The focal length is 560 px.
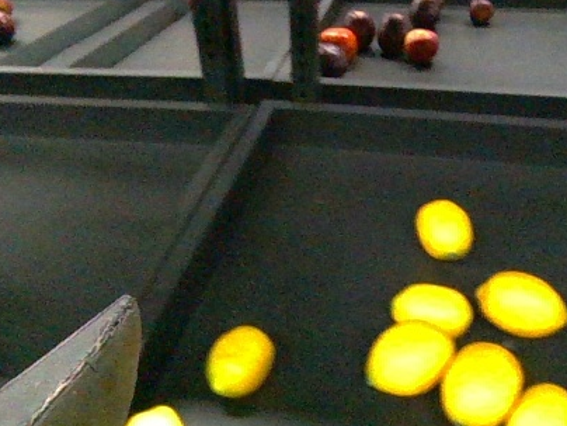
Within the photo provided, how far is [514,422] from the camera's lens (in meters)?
0.476

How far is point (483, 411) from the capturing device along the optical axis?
488 mm

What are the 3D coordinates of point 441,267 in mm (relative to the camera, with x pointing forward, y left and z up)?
(702, -201, -70)

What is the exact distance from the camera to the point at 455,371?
1.701ft

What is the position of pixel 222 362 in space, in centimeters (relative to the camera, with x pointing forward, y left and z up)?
(55.4, 5.9, -14.5)

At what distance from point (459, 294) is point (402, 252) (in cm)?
12.9

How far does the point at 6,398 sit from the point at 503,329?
1.989ft

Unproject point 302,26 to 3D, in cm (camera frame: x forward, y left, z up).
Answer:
(87.9, -3.0, 29.7)

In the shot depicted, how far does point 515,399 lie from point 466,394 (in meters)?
0.046

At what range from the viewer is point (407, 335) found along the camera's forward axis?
555mm

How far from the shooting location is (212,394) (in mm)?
572

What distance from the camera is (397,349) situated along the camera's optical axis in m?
0.543

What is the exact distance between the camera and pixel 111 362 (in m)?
0.089

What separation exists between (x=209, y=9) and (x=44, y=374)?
2.662 feet

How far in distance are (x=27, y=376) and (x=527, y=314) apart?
584mm

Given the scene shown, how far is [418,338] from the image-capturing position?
0.549 m

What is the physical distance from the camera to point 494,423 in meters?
0.493
